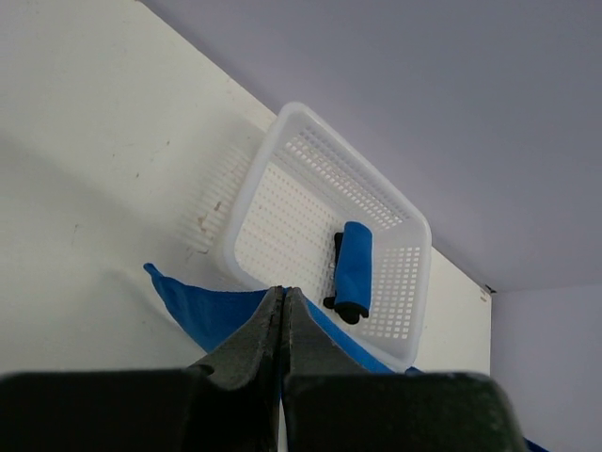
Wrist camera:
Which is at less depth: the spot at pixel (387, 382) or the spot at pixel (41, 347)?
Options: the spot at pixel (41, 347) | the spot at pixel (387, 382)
the spot at pixel (387, 382)
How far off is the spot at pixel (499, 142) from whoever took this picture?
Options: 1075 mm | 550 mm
550 mm
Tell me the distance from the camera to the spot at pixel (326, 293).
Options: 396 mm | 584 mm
584 mm
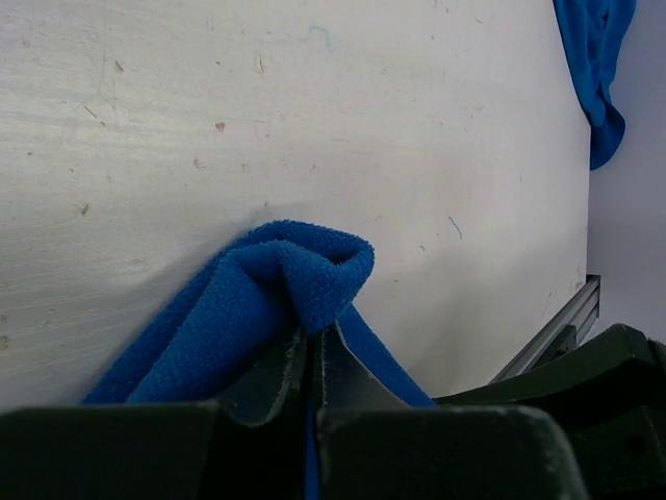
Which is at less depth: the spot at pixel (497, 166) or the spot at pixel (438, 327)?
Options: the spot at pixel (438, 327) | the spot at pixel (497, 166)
the spot at pixel (438, 327)
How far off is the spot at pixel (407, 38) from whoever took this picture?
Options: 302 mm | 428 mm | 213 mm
213 mm
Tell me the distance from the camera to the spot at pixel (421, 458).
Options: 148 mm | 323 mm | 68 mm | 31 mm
31 mm
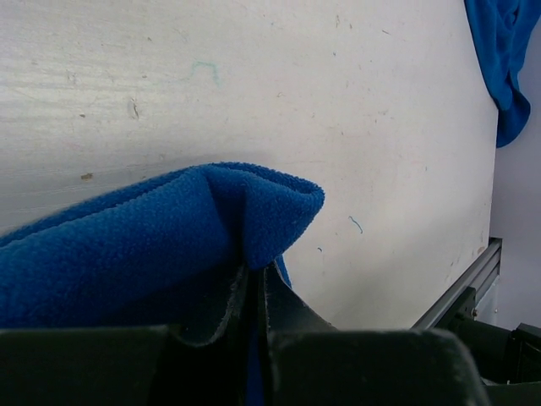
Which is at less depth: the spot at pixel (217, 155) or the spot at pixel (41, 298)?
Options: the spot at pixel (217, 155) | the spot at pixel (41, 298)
the spot at pixel (41, 298)
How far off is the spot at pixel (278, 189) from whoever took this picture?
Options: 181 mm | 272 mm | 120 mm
120 mm
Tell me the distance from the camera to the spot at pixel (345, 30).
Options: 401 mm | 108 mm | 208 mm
208 mm
